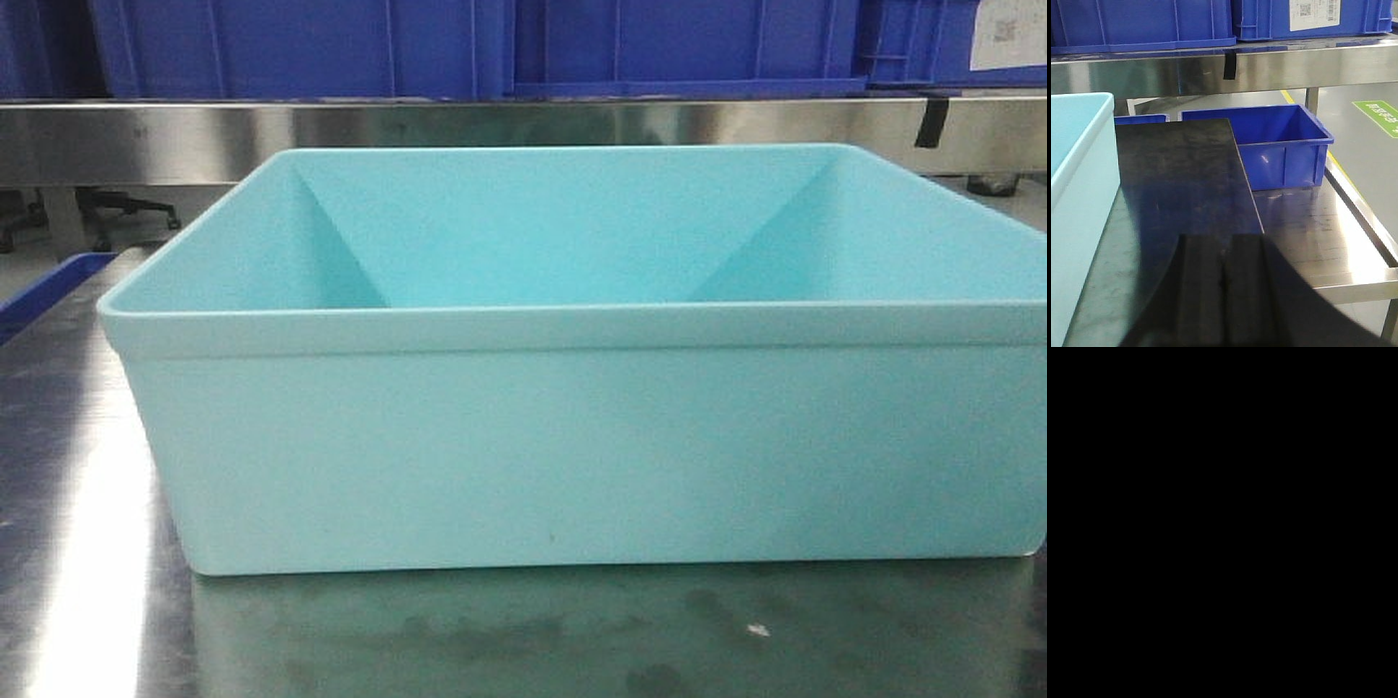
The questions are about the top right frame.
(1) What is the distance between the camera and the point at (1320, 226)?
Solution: 1006 millimeters
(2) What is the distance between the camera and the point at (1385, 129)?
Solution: 2211 millimeters
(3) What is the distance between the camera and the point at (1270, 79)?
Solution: 541 millimeters
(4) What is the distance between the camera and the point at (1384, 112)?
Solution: 2465 millimeters
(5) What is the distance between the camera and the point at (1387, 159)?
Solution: 1915 millimeters
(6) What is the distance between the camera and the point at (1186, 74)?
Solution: 525 millimeters
